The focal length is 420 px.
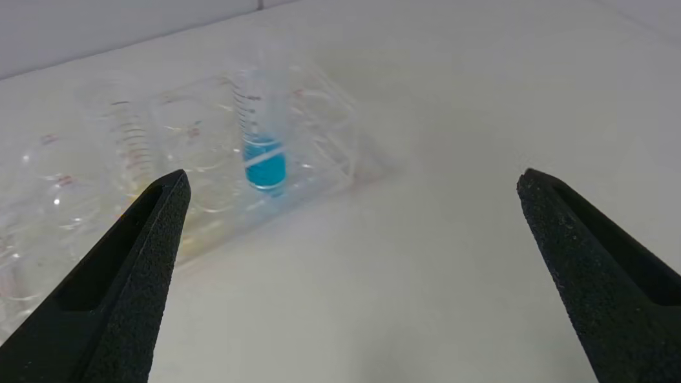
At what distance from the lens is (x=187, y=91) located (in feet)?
1.245

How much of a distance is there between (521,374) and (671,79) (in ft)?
1.425

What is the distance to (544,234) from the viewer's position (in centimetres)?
10.8

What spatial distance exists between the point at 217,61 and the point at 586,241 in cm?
39.2

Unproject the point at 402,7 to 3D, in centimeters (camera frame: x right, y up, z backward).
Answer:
(7.7, 22.8, -52.0)

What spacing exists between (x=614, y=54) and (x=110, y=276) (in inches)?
23.82

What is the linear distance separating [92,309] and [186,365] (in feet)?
0.625

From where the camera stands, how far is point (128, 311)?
0.076 m

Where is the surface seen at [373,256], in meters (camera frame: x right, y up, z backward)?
(0.023, -0.046, -0.299)

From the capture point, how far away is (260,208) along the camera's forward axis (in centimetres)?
30.5

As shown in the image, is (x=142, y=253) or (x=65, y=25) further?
(x=65, y=25)

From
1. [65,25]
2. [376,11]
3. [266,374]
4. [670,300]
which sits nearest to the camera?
[670,300]

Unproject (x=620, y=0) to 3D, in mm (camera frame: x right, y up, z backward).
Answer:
(374, 255, -571)

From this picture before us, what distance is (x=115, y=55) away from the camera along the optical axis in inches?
15.67

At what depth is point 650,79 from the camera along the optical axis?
1.611 ft

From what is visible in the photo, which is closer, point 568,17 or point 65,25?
point 65,25

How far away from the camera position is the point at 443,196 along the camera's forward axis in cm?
34.2

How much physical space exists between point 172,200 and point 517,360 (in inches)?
9.73

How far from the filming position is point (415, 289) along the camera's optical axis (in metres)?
0.287

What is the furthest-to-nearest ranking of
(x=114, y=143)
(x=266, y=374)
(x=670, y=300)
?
(x=114, y=143)
(x=266, y=374)
(x=670, y=300)

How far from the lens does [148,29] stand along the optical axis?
0.411m

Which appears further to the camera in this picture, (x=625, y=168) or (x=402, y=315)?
(x=625, y=168)

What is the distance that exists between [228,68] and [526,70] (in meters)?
0.322
